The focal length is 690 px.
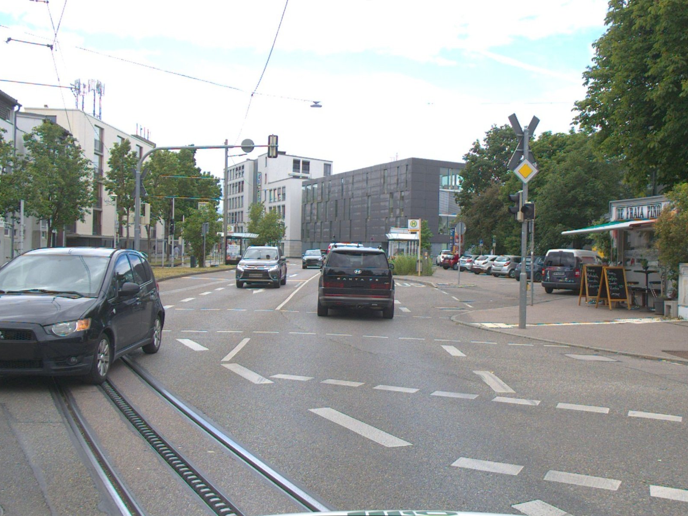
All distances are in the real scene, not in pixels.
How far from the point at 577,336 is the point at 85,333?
32.9ft

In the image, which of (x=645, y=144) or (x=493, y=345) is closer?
(x=493, y=345)

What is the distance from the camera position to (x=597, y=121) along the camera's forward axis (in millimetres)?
28654

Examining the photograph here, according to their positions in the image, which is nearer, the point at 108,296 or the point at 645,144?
the point at 108,296

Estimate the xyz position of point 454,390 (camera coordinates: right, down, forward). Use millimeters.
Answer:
(1292, 1479, 8103)

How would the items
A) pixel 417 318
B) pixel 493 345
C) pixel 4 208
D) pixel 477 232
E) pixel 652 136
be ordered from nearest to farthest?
pixel 493 345 < pixel 417 318 < pixel 652 136 < pixel 4 208 < pixel 477 232

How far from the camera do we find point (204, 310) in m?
18.4

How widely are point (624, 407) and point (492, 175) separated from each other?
62.0m

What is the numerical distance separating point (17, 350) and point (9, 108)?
45824mm

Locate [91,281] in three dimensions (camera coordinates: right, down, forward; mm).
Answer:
(-3397, 295, 9462)

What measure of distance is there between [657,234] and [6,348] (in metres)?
15.9

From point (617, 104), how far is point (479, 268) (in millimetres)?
25059

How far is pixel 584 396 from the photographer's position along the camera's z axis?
792 cm

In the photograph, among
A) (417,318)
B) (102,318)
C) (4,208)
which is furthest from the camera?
(4,208)

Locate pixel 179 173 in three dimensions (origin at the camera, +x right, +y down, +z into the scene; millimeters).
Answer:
(-16858, -8298, 71585)

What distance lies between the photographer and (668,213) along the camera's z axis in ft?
57.6

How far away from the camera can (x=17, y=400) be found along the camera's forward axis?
7.29 meters

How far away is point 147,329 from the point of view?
9.92m

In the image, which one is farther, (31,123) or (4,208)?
(31,123)

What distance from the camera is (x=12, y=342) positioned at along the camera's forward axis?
790 centimetres

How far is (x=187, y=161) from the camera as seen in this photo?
71.9 metres

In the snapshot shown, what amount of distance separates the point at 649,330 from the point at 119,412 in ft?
40.8

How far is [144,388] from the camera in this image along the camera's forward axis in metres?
7.83
